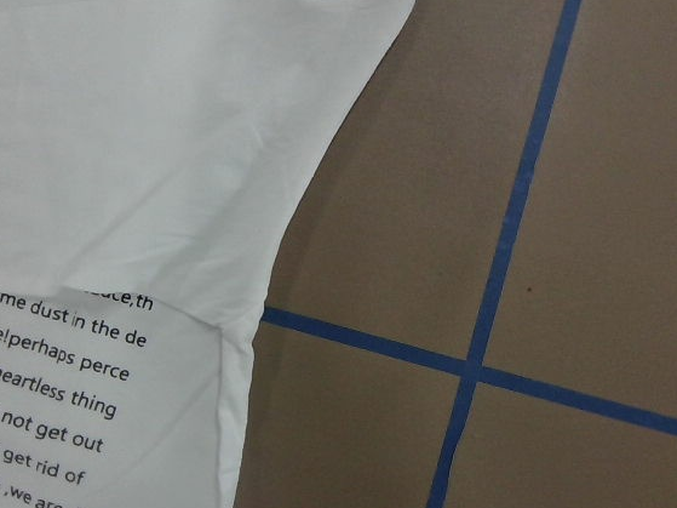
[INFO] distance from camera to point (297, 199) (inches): 13.5
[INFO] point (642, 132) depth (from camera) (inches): 13.5
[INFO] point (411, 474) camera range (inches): 13.3
